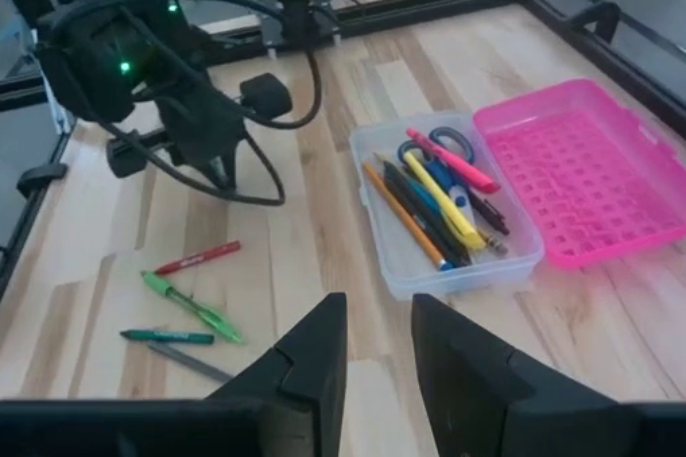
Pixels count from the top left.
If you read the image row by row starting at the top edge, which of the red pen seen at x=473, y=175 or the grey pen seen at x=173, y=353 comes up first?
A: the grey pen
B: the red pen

B

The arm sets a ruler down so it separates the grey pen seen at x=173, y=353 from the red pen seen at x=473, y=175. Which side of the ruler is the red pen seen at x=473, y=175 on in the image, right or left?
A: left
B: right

B

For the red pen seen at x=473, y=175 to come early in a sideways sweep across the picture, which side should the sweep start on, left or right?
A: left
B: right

B

